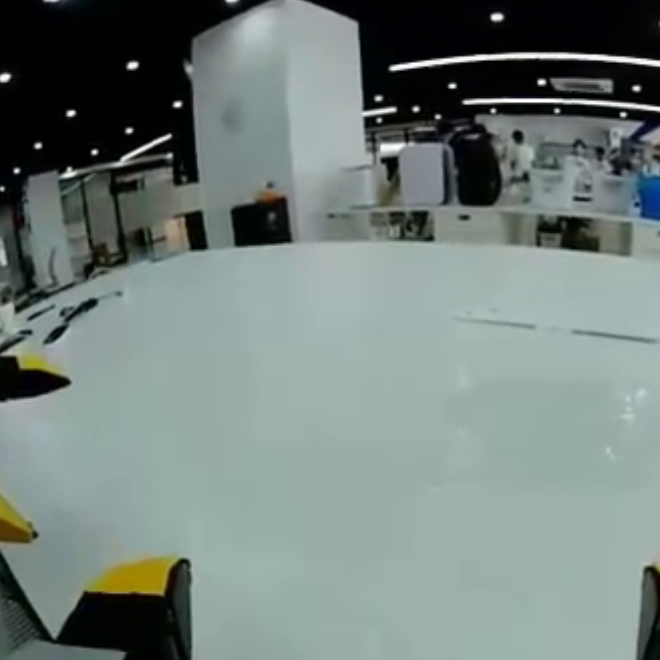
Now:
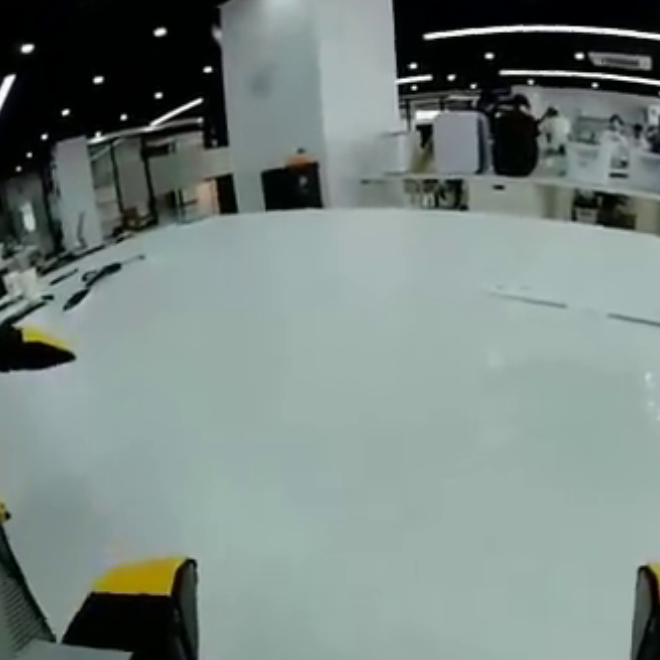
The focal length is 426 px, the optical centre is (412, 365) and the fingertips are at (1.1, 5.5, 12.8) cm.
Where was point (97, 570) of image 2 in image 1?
[90, 577]
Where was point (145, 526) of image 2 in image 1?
[139, 544]
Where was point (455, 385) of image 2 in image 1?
[433, 404]
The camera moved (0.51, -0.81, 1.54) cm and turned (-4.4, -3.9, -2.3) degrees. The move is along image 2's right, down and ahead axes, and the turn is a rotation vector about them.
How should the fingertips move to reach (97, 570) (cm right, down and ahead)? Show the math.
Same point in image 1: (90, 577)
Lens distortion: too large to triangulate
Estimated depth ≈ 19.2 cm
Right of the camera ≈ -20.1 cm
Down from the camera ≈ 13.1 cm
Offset = (right, down, depth) - fingertips = (-20.1, 13.1, 19.2) - (1.1, 5.5, 12.8) = (-21.2, 7.6, 6.4) cm
Between the fingers? no
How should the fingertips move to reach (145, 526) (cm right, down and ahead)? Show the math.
Same point in image 1: (139, 544)
Lens distortion: too large to triangulate
Estimated depth ≈ 23.1 cm
Right of the camera ≈ -18.0 cm
Down from the camera ≈ 10.9 cm
Offset = (right, down, depth) - fingertips = (-18.0, 10.9, 23.1) - (1.1, 5.5, 12.8) = (-19.1, 5.4, 10.3) cm
Between the fingers? no
